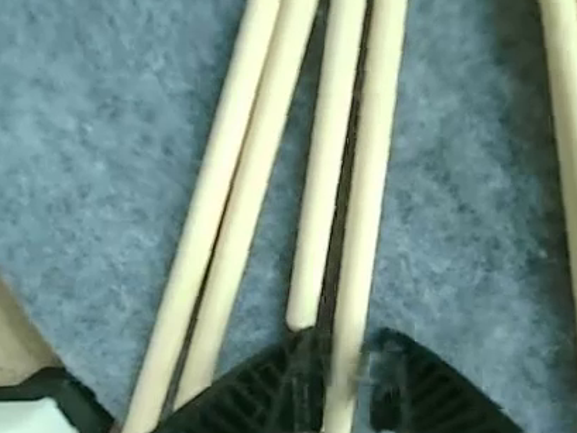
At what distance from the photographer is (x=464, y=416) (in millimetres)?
94

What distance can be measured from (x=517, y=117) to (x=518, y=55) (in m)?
0.011

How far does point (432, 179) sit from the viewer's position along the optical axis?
0.113 m

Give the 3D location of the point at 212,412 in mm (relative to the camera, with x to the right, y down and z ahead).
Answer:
(-11, 29, 96)

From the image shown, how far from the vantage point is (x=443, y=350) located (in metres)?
0.117

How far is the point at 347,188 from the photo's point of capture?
0.379 feet

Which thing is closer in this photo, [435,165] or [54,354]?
[435,165]

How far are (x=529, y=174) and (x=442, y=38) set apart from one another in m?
0.029

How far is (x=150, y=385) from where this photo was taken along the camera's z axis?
12.3 cm

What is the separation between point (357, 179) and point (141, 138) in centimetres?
4.1

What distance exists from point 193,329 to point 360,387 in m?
0.033

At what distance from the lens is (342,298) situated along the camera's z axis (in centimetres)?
11.6

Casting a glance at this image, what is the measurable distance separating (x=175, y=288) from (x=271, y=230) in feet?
0.066

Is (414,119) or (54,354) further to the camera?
(54,354)

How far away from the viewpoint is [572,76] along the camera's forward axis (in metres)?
0.101

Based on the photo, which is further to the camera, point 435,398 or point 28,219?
point 28,219

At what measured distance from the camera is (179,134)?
0.120 meters

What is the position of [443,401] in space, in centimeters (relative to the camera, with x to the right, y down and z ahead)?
(2.4, 2.9, 9.8)

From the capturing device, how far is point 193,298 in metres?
0.120

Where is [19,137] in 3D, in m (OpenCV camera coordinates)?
(-0.049, -0.015, 0.126)

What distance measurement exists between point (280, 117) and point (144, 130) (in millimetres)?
26
